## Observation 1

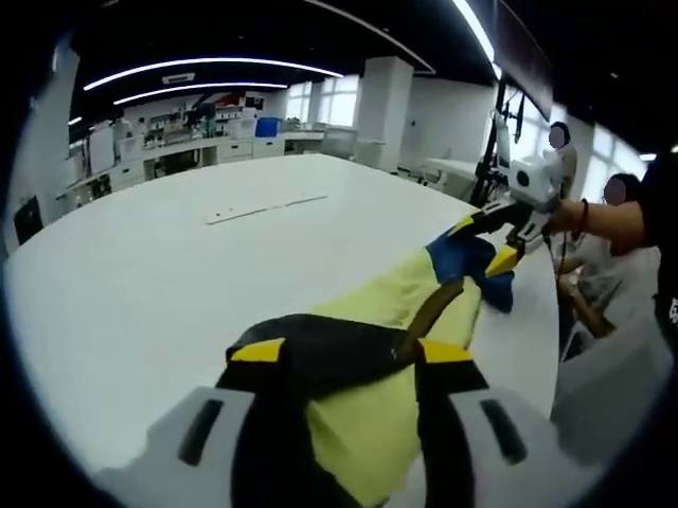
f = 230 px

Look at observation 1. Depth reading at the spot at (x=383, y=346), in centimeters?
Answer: 18.5 centimetres
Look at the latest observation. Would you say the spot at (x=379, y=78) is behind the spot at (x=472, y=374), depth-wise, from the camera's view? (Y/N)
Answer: Y
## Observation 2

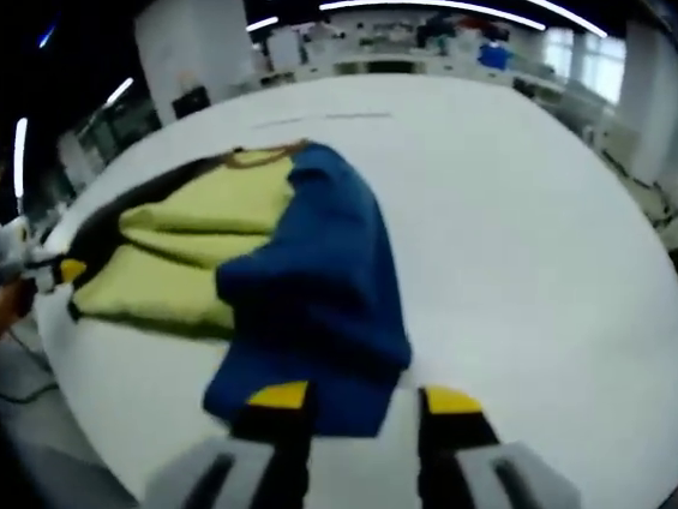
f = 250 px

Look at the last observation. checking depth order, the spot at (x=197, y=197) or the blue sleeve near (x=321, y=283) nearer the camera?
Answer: The blue sleeve near (x=321, y=283)
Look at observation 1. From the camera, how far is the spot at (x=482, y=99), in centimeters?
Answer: 327.5 centimetres
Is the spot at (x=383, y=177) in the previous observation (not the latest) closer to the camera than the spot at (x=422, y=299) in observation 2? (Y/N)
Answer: N
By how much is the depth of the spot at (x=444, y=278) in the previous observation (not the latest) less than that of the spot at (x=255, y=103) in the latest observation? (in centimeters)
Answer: 45.1 centimetres
